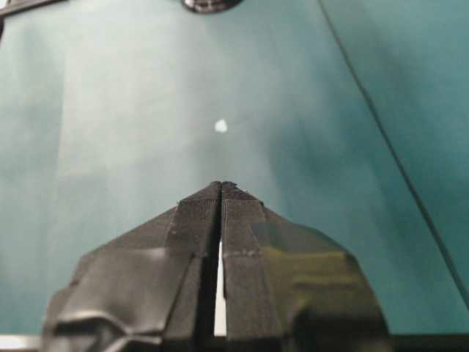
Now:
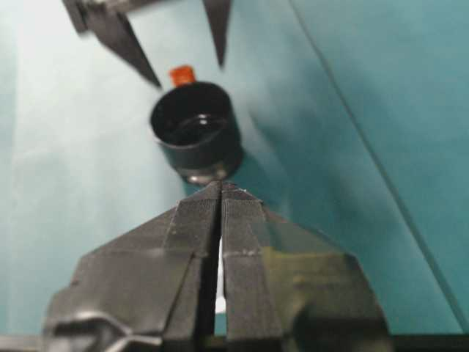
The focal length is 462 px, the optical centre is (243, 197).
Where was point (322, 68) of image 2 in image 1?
[366, 105]
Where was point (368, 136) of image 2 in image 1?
[411, 176]
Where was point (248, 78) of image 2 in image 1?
[291, 111]
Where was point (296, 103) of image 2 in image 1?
[339, 139]
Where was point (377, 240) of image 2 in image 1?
[418, 284]
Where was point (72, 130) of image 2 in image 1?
[114, 151]
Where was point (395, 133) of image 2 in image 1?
[439, 175]
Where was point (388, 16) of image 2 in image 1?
[434, 56]
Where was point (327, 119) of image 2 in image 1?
[370, 156]
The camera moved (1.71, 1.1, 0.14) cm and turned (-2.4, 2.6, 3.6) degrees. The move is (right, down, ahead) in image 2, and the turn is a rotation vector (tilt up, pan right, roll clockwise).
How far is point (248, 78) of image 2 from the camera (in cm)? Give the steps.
In image 1: (291, 111)
Lens distortion: small
Without the rotation = (291, 111) rotated by (2.4, -2.6, -3.6) degrees = (264, 89)
Parallax in x = 264 − 248 = 16 px
Pixels from centre = 264 − 243 = 21 px
Depth = (focal length × move right − pixels from centre × move ahead) / parallax = (462 × 1.71 − 21 × 0.14) / 16 = (790.02 − 2.94) / 16 = 787.08 / 16 = 49.2 cm
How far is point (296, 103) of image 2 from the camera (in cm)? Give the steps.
In image 1: (339, 139)
Lens distortion: small
Without the rotation = (339, 139) rotated by (2.4, -2.6, -3.6) degrees = (313, 115)
Parallax in x = 313 − 296 = 17 px
Pixels from centre = 313 − 243 = 70 px
Depth = (focal length × move right − pixels from centre × move ahead) / parallax = (462 × 1.71 − 70 × 0.14) / 17 = (790.02 − 9.8) / 17 = 780.22 / 17 = 45.9 cm
